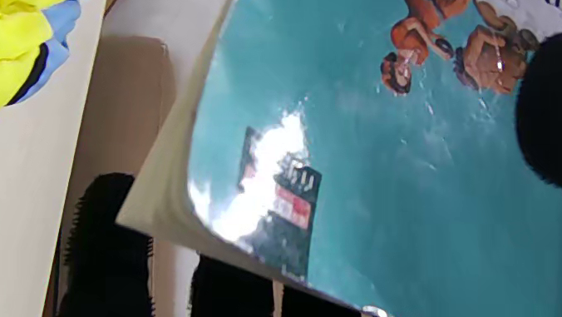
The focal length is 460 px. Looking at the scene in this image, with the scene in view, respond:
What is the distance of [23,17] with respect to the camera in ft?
0.81

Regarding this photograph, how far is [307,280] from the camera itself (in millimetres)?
103

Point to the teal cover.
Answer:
(421, 156)

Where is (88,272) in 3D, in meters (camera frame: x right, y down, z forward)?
(-0.044, 0.026, 0.117)

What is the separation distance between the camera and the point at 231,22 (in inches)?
4.39

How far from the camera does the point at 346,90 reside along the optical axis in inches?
4.87

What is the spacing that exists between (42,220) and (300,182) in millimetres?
410

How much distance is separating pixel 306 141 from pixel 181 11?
608 millimetres

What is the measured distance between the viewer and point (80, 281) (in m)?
0.12

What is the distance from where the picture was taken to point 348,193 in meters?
0.12

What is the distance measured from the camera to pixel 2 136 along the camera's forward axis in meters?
0.39

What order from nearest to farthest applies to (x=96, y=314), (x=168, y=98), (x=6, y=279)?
(x=96, y=314) < (x=6, y=279) < (x=168, y=98)

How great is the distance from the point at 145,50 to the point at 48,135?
0.722ft

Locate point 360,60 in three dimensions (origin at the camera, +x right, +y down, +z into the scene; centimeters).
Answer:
(2.3, -2.8, 12.6)

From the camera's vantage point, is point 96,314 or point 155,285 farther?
point 155,285

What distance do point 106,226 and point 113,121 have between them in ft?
1.68

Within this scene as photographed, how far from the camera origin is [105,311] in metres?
0.11
